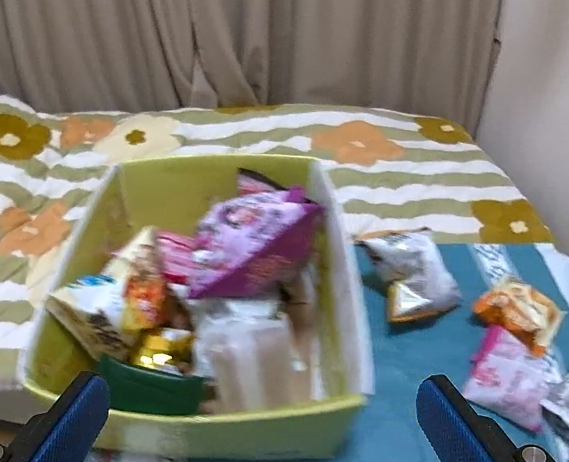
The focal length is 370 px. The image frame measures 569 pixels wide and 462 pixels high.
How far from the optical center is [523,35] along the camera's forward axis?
42.33 inches

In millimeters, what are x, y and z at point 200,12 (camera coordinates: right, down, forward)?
(-274, -768, 1110)

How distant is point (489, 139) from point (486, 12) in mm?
566

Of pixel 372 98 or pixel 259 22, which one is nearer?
pixel 259 22

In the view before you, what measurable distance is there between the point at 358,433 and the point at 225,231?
0.239 m

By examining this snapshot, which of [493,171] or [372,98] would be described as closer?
[493,171]

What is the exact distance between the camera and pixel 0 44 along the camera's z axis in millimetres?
1026

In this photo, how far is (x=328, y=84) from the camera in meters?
1.424

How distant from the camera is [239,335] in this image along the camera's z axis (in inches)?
11.89

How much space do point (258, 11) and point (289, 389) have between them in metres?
1.303

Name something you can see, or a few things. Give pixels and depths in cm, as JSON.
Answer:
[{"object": "purple bag", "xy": [259, 240], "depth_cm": 32.2}, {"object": "silver bag", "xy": [416, 277], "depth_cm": 40.5}, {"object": "striped floral quilt", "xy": [23, 192], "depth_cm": 87.1}, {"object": "pink pack", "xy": [509, 379], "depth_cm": 33.5}, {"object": "orange bag", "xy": [521, 310], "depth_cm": 39.3}, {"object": "lime-green box", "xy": [328, 277], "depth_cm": 39.2}]

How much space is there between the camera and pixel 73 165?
1.013m

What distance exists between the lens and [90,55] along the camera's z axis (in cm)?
119.4

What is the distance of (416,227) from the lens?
3.044ft

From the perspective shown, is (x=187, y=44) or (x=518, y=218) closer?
(x=518, y=218)

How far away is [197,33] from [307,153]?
23.70 inches

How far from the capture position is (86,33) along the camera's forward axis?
113.5 cm

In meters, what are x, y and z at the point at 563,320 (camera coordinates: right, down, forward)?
(0.432, 0.120, 0.441)
